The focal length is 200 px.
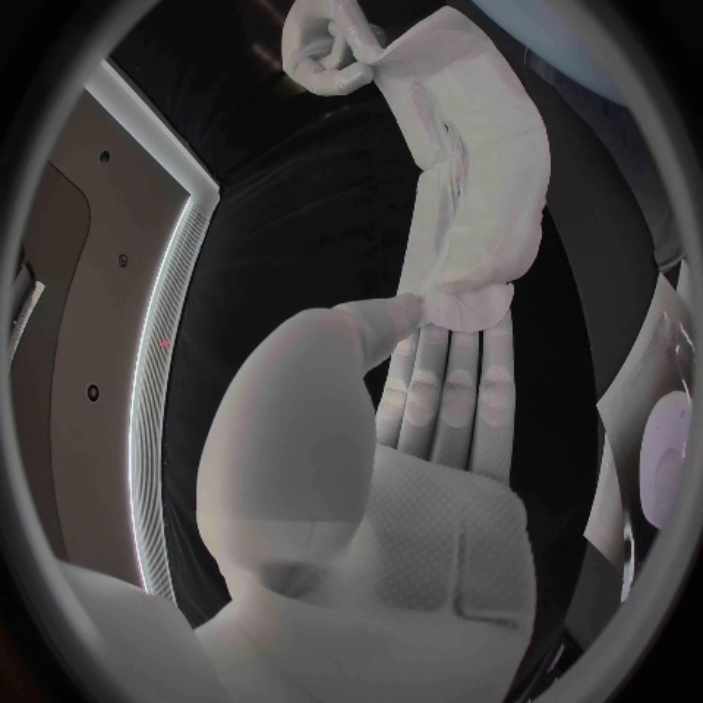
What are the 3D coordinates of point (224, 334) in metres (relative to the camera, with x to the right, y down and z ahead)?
(-0.590, -0.067, 0.804)

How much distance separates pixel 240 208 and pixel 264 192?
0.194 metres

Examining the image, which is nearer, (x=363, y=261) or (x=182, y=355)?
(x=363, y=261)

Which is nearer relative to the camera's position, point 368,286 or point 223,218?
point 368,286

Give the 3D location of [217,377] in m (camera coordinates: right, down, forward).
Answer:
(-0.615, 0.087, 0.778)

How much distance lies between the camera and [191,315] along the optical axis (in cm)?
96.7

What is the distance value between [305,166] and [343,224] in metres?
0.442

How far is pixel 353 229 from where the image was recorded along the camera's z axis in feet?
2.058

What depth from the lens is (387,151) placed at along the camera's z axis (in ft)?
2.087

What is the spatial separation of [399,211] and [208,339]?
3.167 ft

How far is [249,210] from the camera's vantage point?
35.90 inches

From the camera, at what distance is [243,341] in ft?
2.445

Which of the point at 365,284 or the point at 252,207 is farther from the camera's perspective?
the point at 252,207

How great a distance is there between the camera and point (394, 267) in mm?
553

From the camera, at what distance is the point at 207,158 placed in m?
0.902

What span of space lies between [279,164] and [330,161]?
0.386 m

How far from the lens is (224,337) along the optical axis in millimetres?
801
